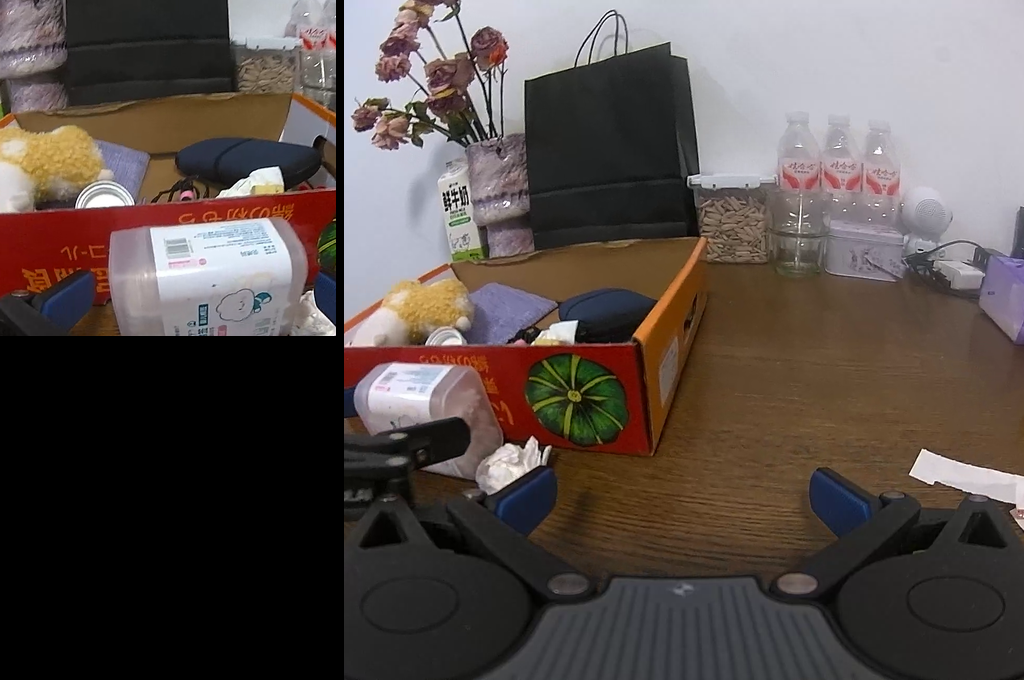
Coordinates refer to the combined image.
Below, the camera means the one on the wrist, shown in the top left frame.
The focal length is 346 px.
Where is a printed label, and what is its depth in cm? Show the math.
Pixel: (208, 289)
Edges: (159, 293), (291, 275)
Size in pixels = √((291 − 159)² + (293 − 275)²) = 133 px
Physical size ≈ 5.4 cm
Distance from the camera = focal length × physical size / size in pixels = 346 × 5.4 / 133 = 14.0 cm
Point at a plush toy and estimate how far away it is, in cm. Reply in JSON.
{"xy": [33, 167], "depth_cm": 22.4}
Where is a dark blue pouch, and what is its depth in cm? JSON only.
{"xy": [245, 158], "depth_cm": 28.9}
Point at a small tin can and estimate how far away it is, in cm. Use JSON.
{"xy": [105, 195], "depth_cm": 23.9}
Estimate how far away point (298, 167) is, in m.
0.265
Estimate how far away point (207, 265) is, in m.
0.135
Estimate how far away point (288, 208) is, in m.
0.173
